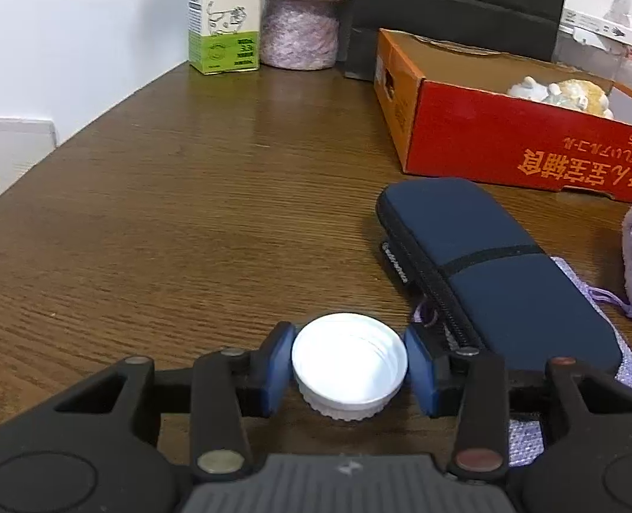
closest between the wooden table at pixel (177, 215) and the point at (148, 459): the point at (148, 459)
closest between the dark blue pouch at pixel (490, 268) and the point at (423, 95): the dark blue pouch at pixel (490, 268)
closest between the white screw cap at pixel (349, 363) and the point at (45, 179): the white screw cap at pixel (349, 363)
closest between the point at (194, 46) and the point at (399, 401): the point at (399, 401)
closest between the point at (540, 37) and the point at (403, 69): the point at (403, 69)
line length the point at (194, 46) to the dark blue pouch at pixel (490, 268): 450 mm
Euclidean distance the point at (45, 179) to the white screw cap at pixel (349, 363): 256 mm
